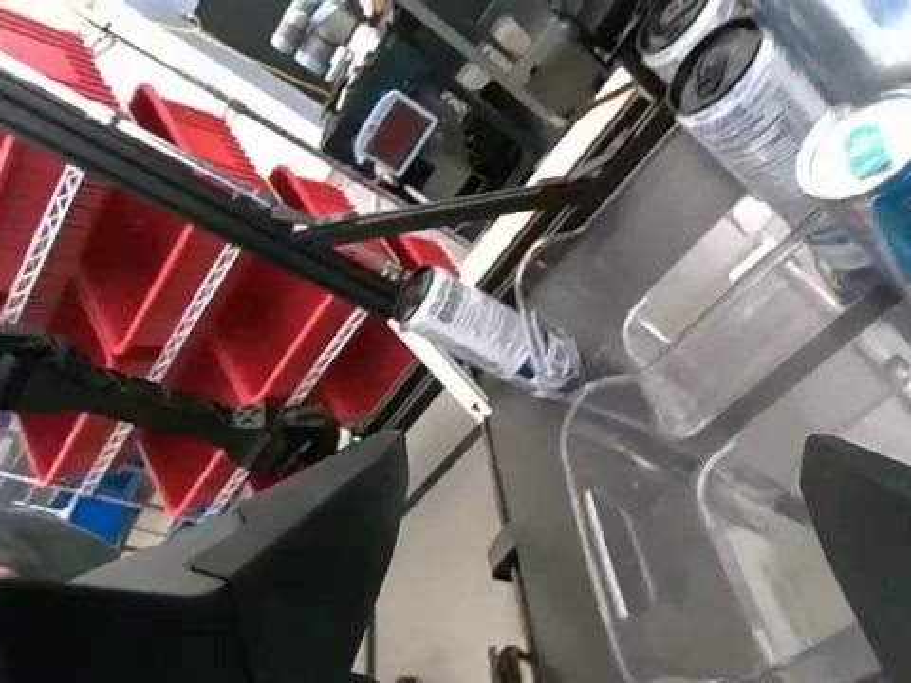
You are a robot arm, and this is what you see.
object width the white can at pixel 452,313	56 mm
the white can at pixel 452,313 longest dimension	167 mm
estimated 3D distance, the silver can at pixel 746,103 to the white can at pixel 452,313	278 mm
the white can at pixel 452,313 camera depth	484 mm
